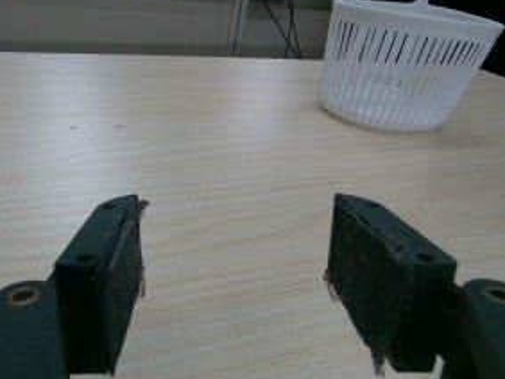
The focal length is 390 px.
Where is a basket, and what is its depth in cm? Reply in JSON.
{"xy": [409, 68], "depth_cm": 31.7}
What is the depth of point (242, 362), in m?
0.146
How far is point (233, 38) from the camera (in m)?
1.689
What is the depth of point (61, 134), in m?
0.280
